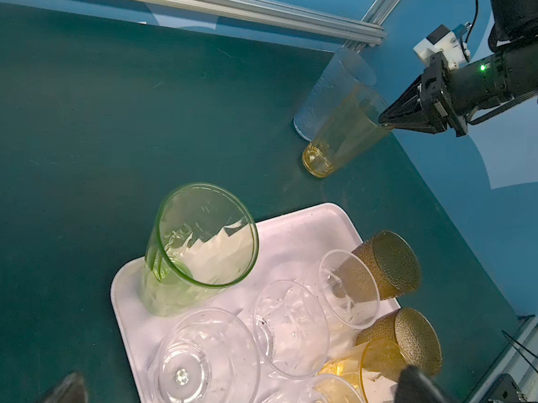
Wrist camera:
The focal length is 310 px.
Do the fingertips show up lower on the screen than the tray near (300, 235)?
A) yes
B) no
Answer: A) yes
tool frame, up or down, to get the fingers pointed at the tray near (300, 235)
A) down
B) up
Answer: A) down
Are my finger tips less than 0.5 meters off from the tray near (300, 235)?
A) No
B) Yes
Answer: B) Yes
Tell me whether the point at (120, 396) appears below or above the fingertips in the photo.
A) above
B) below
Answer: B) below
